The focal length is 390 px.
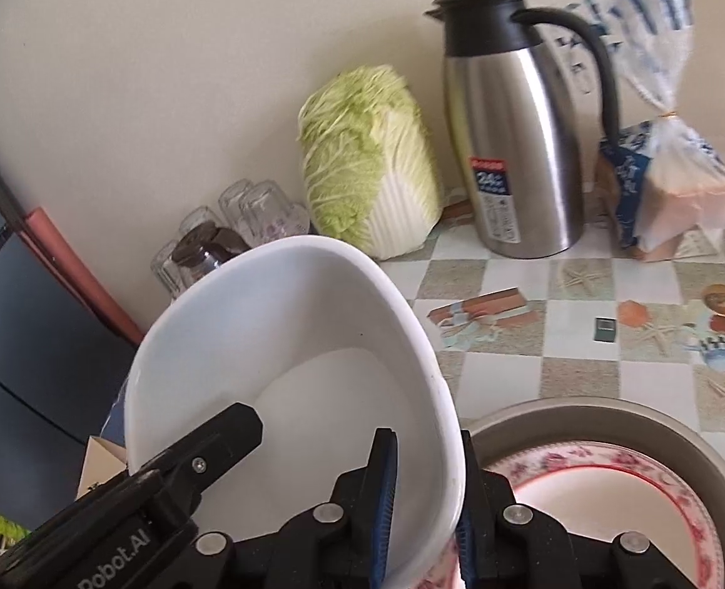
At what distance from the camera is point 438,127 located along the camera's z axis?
443 millimetres

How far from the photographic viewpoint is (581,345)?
0.273m

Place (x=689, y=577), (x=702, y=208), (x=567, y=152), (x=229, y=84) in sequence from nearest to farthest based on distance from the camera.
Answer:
1. (x=689, y=577)
2. (x=702, y=208)
3. (x=567, y=152)
4. (x=229, y=84)

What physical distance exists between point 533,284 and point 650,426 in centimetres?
19.2

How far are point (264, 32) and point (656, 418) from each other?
0.575 m

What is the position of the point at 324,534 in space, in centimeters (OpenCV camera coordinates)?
(-0.9, 4.6, 6.5)

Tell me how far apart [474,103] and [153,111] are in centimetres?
57.7

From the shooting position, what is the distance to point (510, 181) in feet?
1.018

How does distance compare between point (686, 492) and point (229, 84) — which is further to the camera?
point (229, 84)

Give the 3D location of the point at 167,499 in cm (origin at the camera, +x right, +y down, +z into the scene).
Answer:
(-5.1, 4.9, 7.8)

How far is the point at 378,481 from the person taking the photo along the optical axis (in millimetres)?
80

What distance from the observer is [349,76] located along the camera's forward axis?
1.072 ft

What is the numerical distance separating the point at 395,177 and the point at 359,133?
0.057 metres

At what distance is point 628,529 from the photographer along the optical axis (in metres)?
0.150

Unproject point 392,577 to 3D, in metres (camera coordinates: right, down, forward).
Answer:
(0.005, 0.067, 0.073)

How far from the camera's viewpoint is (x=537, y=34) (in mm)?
239

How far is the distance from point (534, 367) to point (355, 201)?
22.2 centimetres

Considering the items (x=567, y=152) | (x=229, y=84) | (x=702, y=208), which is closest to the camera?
(x=702, y=208)

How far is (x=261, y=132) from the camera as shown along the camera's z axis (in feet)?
1.783

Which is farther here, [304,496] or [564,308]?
[564,308]

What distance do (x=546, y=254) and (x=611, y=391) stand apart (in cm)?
16.4

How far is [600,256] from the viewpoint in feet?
1.071

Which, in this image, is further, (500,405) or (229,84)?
(229,84)
